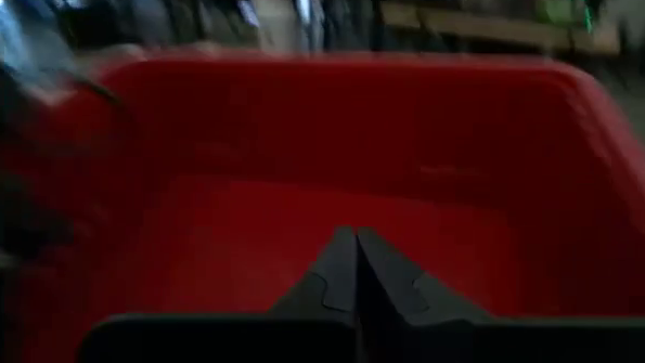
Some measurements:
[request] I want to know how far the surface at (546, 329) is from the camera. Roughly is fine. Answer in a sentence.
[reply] In camera coordinates, the surface at (546, 329) has a depth of 35mm.
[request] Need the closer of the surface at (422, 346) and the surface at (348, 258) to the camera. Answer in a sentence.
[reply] Out of the surface at (422, 346) and the surface at (348, 258), closest to the camera is the surface at (422, 346).
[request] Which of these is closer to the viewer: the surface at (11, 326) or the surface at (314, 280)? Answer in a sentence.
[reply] Of the two, the surface at (11, 326) and the surface at (314, 280), the one nearest the camera is the surface at (314, 280).
